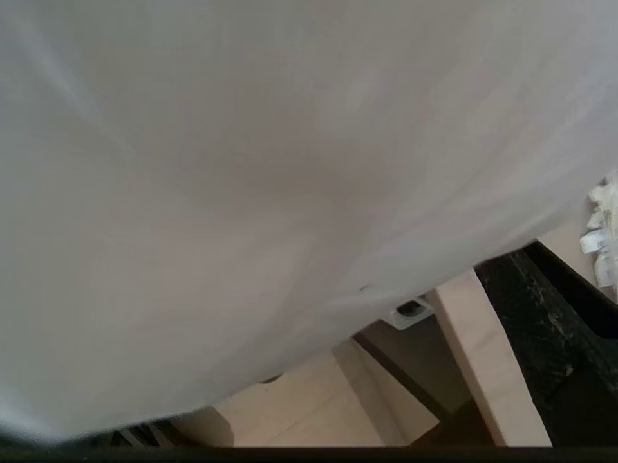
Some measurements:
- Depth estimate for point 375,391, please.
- Around 939mm.
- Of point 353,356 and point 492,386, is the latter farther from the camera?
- no
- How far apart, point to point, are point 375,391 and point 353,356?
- approx 117mm
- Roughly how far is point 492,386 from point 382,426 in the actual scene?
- I'd say 728mm.
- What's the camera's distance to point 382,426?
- The depth is 974mm.
